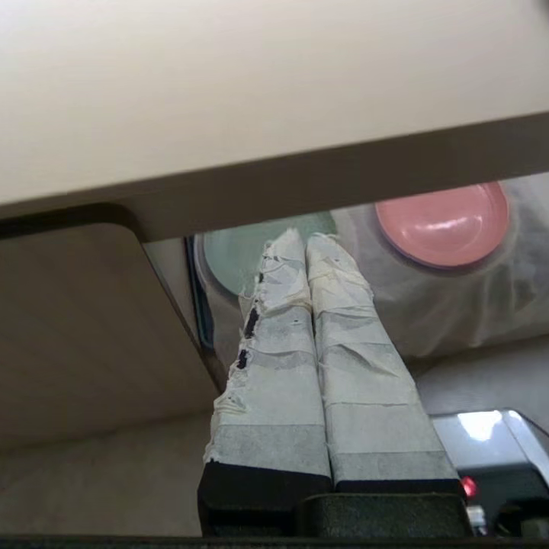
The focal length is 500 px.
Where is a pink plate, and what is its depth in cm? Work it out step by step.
Position in the image: (443, 226)
Endpoints: (388, 239), (509, 218)
Apparent span = sqrt((509 - 388)**2 + (239 - 218)**2) = 123 px
Real span ~ 18.1 cm
Depth = focal length * real span / apparent span = 500 * 18.1 / 123 = 73.6 cm
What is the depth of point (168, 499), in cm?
104.5
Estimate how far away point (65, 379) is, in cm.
62.6
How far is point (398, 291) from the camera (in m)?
0.715
